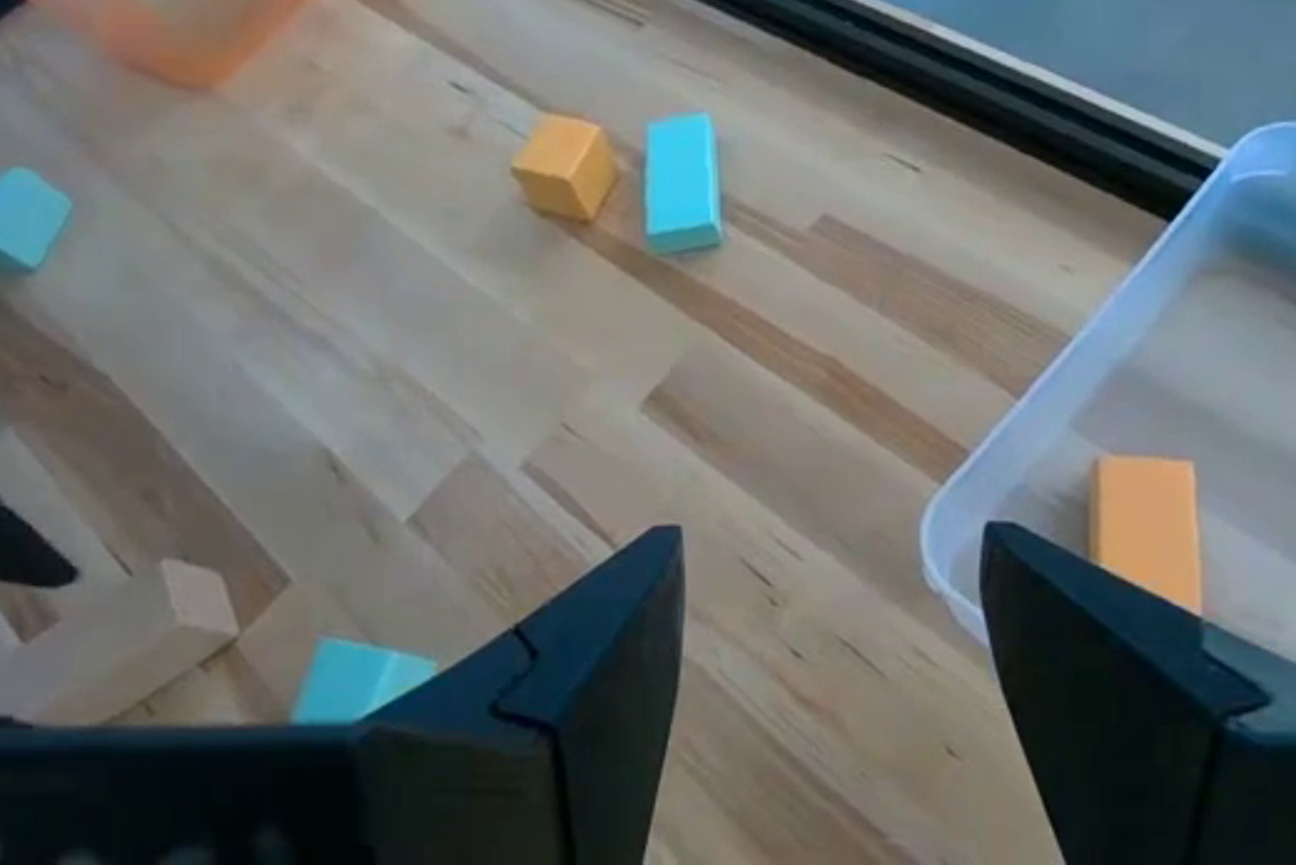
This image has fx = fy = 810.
**Would a robot be mistaken if it reported that the pale teal block near (681, 138) appears right of the plain tan wooden block near (155, 626) in the camera image?**
no

**Suppose the camera faces due south. Is the pale teal block near (681, 138) on the east or west side of the plain tan wooden block near (155, 626)?**
west

